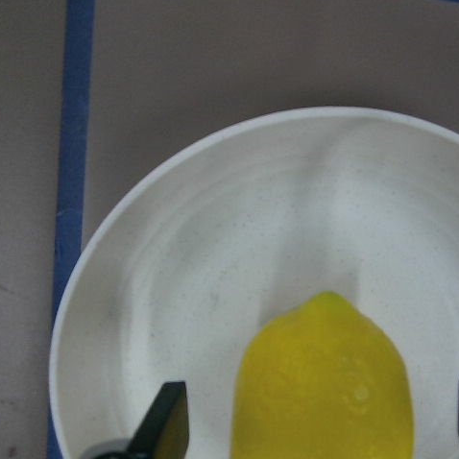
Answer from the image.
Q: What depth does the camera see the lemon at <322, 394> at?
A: The camera is 12.5 centimetres from the lemon at <322, 394>.
